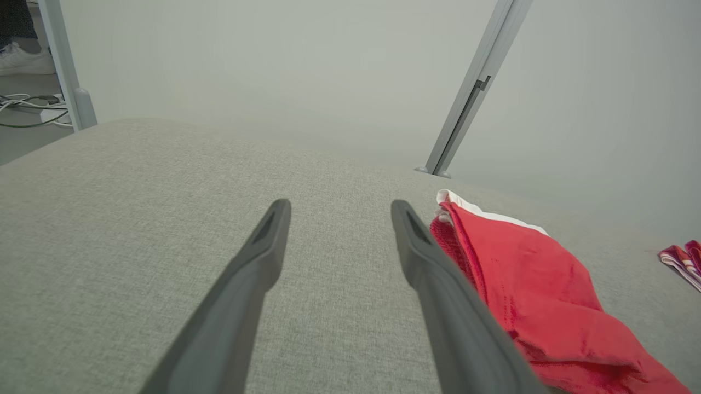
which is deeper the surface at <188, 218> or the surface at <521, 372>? The surface at <188, 218>
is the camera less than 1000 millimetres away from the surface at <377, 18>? Yes
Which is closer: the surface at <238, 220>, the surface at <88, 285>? The surface at <88, 285>
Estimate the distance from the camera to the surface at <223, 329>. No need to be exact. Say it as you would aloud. Fifty-eight millimetres
